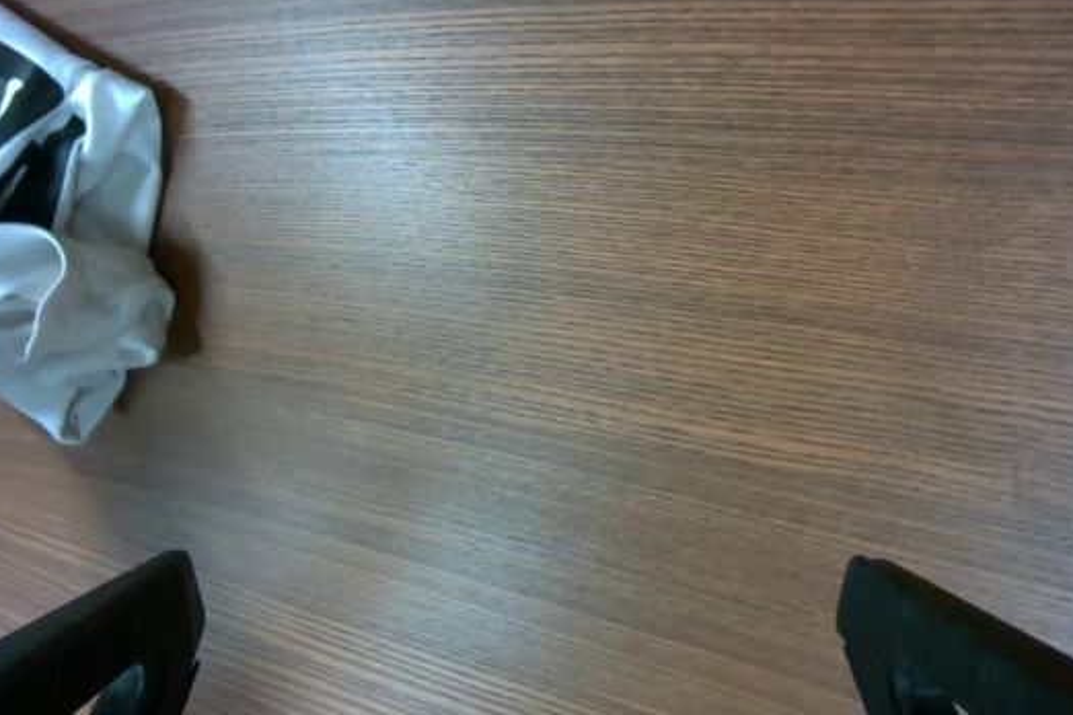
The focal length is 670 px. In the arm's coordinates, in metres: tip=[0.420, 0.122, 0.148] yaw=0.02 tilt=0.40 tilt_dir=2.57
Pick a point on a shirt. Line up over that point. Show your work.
Shirt: at (27, 307)
Where the gripper would land: (680, 354)
Offset right in the picture ≈ -0.280 m
Offset up in the picture ≈ 0.006 m
Picture right, in the arm's axes = (cos(yaw), sin(yaw)) = (cos(0.02), sin(0.02)) = (1.000, 0.020)
Picture up, in the arm's axes = (-sin(yaw), cos(yaw)) = (-0.020, 1.000)
Move = offset right × picture right + offset up × picture up = -0.280 × (1.000, 0.020) + 0.006 × (-0.020, 1.000) = (-0.280, 0.000) m
Target = tip + move = (0.420, 0.122) + (-0.280, 0.000) = (0.140, 0.122) m
Length of the move = √((-0.280)² + 0.000²) = 0.280 m
Lined up already (within 0.02 m)? 0.280 ≥ 0.02, so no
